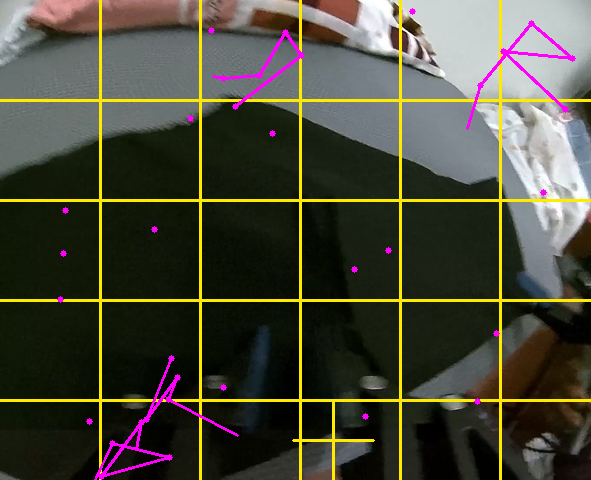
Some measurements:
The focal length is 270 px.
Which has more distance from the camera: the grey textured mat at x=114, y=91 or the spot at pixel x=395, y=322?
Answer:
the grey textured mat at x=114, y=91
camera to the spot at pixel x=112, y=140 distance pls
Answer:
approximately 157mm
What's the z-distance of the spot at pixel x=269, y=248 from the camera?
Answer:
approximately 161mm
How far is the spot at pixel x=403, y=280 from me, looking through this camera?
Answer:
approximately 179mm
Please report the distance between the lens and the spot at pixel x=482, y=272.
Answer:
approximately 214mm
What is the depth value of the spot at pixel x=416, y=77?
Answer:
approximately 430mm
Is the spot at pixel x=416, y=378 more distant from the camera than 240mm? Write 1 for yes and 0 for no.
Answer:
0
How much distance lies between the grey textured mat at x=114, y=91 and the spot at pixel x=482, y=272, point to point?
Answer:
approximately 398mm
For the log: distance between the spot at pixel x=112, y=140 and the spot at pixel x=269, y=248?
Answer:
approximately 146mm
